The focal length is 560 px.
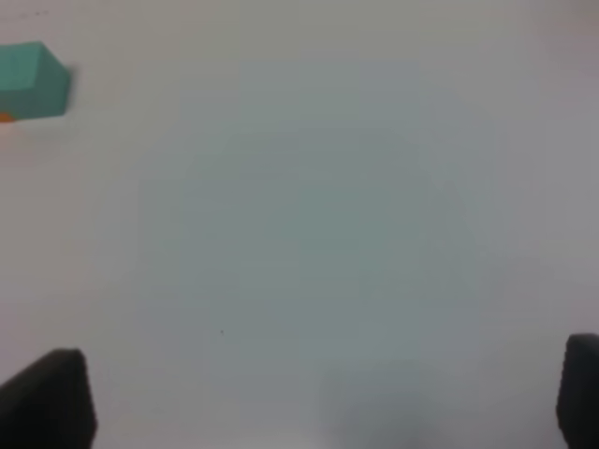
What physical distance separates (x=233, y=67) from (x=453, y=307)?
253 millimetres

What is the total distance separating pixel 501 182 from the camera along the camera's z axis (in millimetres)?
377

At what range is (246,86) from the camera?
44.3cm

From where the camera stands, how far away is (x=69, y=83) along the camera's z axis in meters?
0.470

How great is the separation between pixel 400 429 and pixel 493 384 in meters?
0.059

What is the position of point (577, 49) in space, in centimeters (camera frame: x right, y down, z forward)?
(20.3, -13.0, 41.2)

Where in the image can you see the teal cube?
[34,79]

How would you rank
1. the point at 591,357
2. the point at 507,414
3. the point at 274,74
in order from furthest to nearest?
the point at 274,74
the point at 507,414
the point at 591,357

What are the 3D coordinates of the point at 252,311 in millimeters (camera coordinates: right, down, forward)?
(-29, 54, 365)

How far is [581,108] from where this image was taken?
391mm

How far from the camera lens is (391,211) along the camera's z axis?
38.0 cm

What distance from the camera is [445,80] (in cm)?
41.7

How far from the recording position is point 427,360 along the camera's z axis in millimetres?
336

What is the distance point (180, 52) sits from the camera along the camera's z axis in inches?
18.39

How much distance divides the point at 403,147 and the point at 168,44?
8.64 inches

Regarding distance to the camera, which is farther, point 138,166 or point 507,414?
point 138,166

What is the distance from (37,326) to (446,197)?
28.7 centimetres

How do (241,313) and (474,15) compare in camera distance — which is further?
(474,15)
